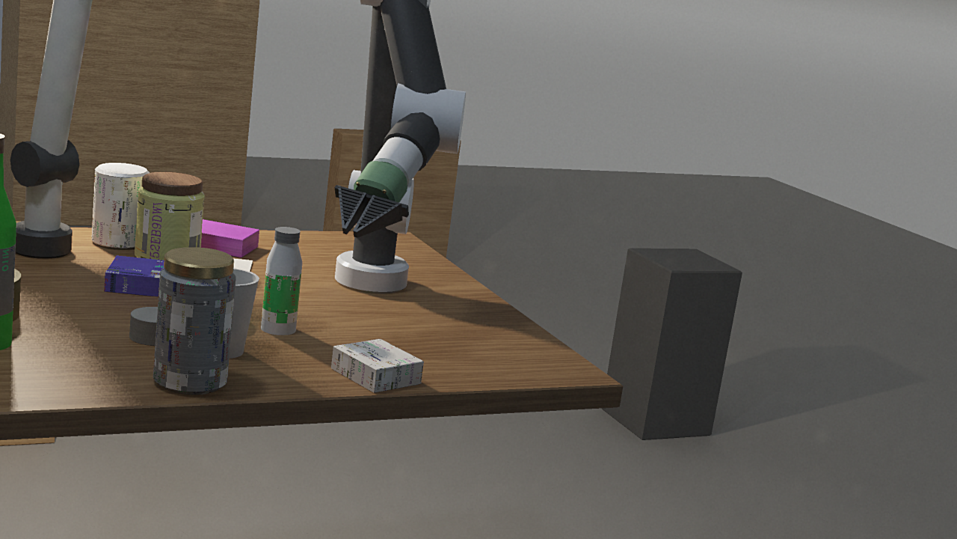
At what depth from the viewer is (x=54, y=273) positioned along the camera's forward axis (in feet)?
5.593

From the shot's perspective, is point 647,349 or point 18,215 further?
point 18,215

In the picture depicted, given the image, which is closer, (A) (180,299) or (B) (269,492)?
(A) (180,299)

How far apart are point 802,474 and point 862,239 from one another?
125.58 inches

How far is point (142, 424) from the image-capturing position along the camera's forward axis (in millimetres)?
1332

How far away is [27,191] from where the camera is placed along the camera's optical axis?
5.754 ft

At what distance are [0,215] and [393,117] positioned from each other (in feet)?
1.548

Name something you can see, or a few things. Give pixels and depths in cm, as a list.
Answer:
- box (134, 276): 165.7 cm
- jar (194, 320): 134.3 cm

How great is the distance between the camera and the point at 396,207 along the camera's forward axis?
4.940 feet

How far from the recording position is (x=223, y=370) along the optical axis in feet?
4.539

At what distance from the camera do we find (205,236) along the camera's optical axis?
189.0 cm

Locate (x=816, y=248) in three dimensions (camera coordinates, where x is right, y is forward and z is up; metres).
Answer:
(1.542, 5.980, 0.094)

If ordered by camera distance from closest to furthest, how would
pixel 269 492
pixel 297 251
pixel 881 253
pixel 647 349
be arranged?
pixel 297 251 < pixel 269 492 < pixel 647 349 < pixel 881 253

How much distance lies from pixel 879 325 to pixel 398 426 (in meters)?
2.290

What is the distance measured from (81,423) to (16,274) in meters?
0.304

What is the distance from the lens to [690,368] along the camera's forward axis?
345.0 centimetres

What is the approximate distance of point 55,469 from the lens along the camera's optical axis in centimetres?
284.7

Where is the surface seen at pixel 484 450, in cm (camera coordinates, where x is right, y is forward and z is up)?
(1.4, 325.6, -44.9)
